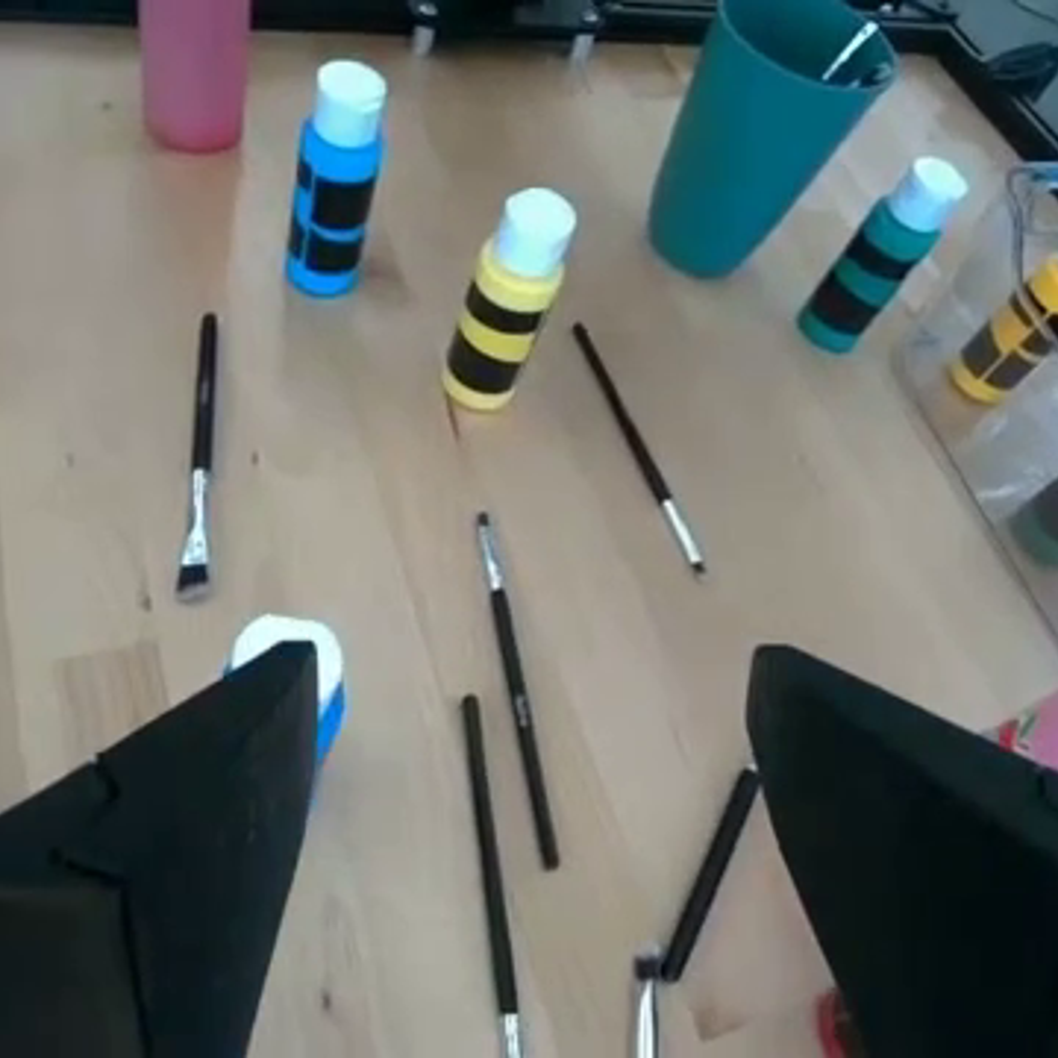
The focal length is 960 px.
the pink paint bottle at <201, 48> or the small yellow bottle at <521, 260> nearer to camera small yellow bottle
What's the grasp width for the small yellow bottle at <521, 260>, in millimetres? 30
